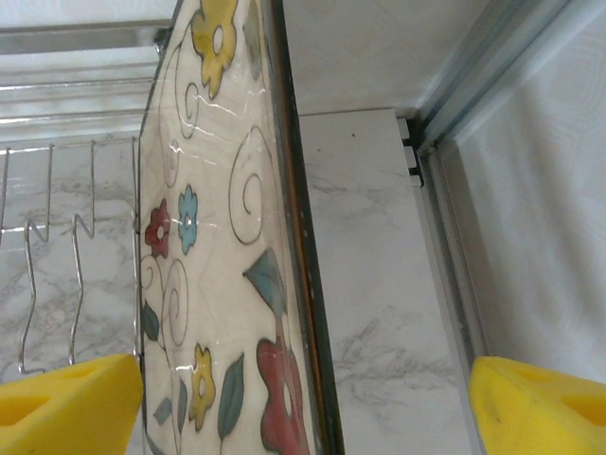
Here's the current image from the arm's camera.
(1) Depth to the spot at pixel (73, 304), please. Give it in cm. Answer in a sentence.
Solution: Measured from the camera, the spot at pixel (73, 304) is 27.4 cm away.
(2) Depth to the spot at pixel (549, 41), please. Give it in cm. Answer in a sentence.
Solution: Measured from the camera, the spot at pixel (549, 41) is 23.4 cm away.
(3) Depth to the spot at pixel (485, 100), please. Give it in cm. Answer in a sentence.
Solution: Measured from the camera, the spot at pixel (485, 100) is 29.7 cm away.
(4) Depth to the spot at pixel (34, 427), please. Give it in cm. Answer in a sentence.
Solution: Measured from the camera, the spot at pixel (34, 427) is 6.0 cm away.
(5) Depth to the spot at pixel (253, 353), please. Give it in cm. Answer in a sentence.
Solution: Measured from the camera, the spot at pixel (253, 353) is 11.3 cm away.
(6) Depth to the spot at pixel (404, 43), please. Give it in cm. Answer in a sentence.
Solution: Measured from the camera, the spot at pixel (404, 43) is 26.4 cm away.
